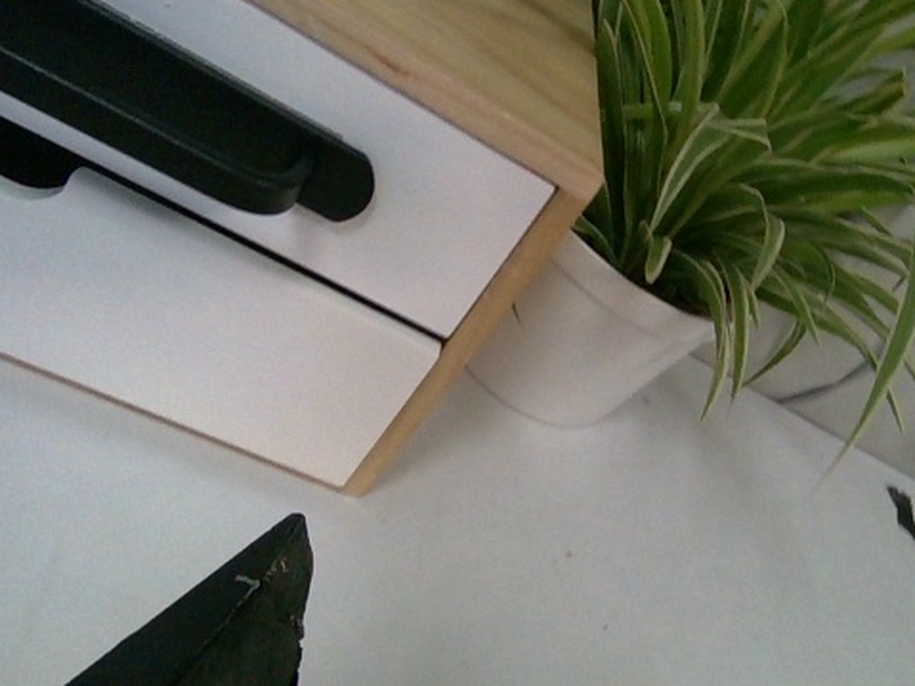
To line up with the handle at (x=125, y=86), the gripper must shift left.
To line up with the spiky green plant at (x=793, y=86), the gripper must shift right.
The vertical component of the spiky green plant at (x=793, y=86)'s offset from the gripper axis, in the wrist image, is 1 mm up.
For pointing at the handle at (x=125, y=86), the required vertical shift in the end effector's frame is up.
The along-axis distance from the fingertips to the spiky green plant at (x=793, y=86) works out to 318 mm.
